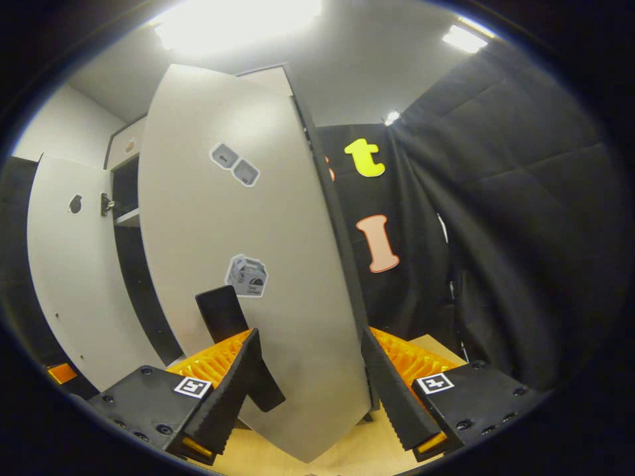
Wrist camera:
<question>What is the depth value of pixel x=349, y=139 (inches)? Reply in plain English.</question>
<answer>The camera is separated from pixel x=349, y=139 by 41.7 in.</answer>
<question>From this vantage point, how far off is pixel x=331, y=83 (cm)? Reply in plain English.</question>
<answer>Relative to the camera, pixel x=331, y=83 sits at a depth of 121.6 cm.</answer>
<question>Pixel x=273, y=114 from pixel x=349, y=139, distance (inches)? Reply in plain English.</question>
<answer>Pixel x=349, y=139 lies at a distance from pixel x=273, y=114 of about 35.9 in.</answer>
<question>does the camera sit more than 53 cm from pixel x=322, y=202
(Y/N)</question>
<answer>N.</answer>
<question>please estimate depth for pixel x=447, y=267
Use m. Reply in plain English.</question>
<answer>Pixel x=447, y=267 is at a depth of 0.894 m.</answer>
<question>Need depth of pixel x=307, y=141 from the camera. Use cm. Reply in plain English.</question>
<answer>Pixel x=307, y=141 has a depth from the camera of 29.9 cm.</answer>
